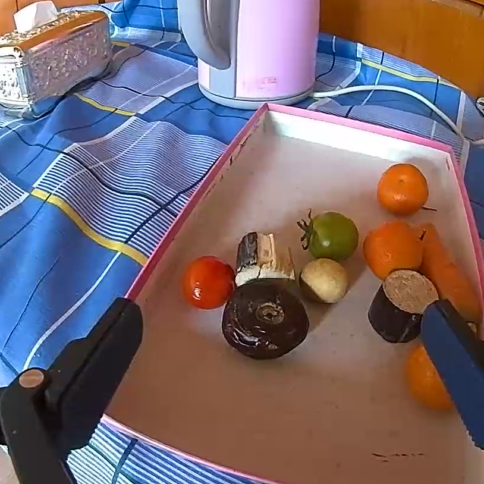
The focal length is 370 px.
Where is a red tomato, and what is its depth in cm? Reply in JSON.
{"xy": [209, 281], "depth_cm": 18.6}
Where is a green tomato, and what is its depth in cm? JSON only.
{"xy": [332, 235], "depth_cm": 21.7}
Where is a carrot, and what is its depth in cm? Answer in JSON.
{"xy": [448, 271], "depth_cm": 20.0}
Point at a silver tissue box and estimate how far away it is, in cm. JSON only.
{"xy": [47, 60], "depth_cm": 35.3}
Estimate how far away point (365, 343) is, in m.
0.19
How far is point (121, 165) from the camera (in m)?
0.30
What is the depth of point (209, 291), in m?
0.18
